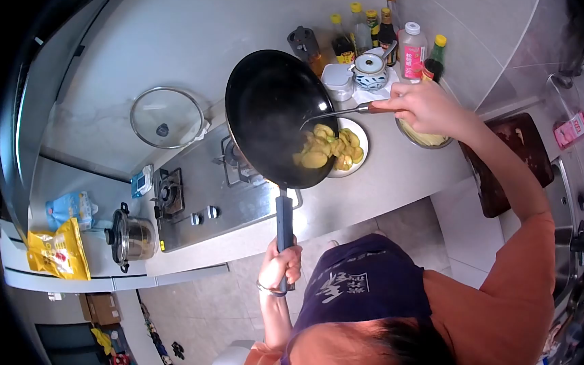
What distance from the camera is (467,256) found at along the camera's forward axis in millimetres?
686

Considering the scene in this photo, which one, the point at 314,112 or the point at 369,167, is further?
the point at 369,167

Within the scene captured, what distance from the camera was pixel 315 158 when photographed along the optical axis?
20.67 inches

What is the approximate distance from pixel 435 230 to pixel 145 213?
6.011ft

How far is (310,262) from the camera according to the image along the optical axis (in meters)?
1.40

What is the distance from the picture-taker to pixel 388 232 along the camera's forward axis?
1273 millimetres

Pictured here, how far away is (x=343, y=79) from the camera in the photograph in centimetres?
52.9

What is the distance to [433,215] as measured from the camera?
47.81 inches

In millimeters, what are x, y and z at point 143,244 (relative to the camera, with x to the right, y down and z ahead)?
(-693, 274, 754)

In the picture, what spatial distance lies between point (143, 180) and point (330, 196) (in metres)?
1.01

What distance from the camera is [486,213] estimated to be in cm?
39.1

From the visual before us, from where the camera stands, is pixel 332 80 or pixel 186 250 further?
pixel 186 250

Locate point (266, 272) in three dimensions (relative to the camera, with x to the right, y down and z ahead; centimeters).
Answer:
(-4.5, 15.2, 32.9)

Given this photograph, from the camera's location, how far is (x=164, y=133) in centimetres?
68.5

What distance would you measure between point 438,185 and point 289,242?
45.7 cm

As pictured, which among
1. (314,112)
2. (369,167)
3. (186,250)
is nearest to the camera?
(314,112)

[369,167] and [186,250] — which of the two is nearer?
[369,167]

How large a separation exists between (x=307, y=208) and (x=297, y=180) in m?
0.15

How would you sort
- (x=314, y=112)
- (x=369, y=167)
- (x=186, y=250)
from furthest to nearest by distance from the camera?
1. (x=186, y=250)
2. (x=369, y=167)
3. (x=314, y=112)

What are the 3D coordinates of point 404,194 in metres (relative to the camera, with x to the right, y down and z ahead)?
(0.313, 0.032, 0.521)

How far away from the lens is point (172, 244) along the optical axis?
79.4 centimetres

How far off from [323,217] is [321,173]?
0.15 m

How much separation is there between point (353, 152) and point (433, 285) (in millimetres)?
401
